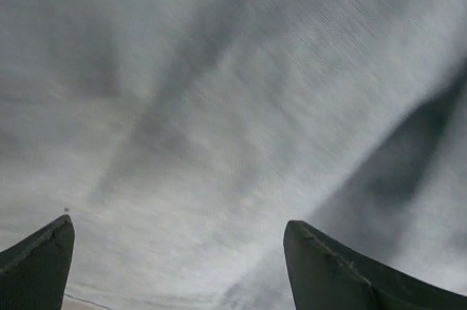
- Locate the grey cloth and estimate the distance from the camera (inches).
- 202,109, 7.0 inches
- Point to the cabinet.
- I don't see a cabinet.
